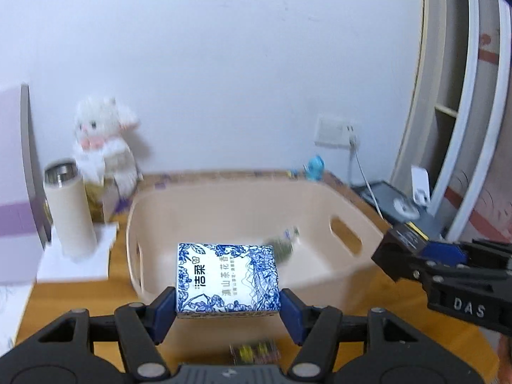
(1) If this image were projected onto a see-through screen, is the white plush toy on the left or right for viewers behind the screen?
[1] right [2] left
Solution: 1
(2) Suppose the picture is shown in a mirror. Does the white plush toy then appear on the right?
[1] yes [2] no
Solution: 1
